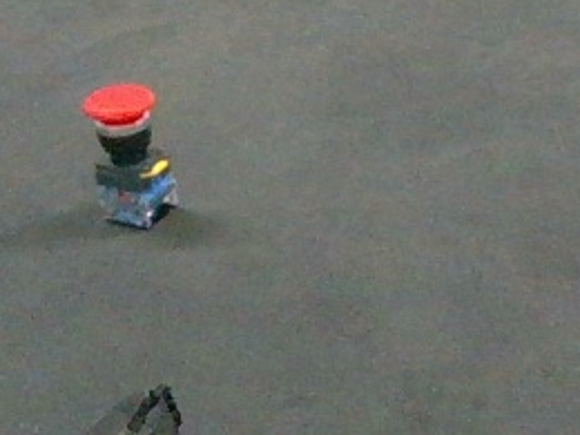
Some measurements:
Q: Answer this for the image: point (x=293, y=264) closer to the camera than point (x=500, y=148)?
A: yes
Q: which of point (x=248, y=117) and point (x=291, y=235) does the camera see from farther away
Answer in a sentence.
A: Between point (x=248, y=117) and point (x=291, y=235), the more distant from the lens is point (x=248, y=117).
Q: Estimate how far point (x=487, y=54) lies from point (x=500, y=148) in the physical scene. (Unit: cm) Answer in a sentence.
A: Point (x=500, y=148) and point (x=487, y=54) sit about 18.3cm from each other.
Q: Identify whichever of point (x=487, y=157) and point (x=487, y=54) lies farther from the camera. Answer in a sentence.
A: For point (x=487, y=157) versus point (x=487, y=54), the deeper object is point (x=487, y=54).
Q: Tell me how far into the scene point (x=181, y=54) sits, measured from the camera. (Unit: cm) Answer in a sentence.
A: Point (x=181, y=54) appears at a camera distance of 81.6cm.
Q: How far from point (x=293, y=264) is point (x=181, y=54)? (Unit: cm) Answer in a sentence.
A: A straight line from point (x=181, y=54) to point (x=293, y=264) would be 35.9cm long.
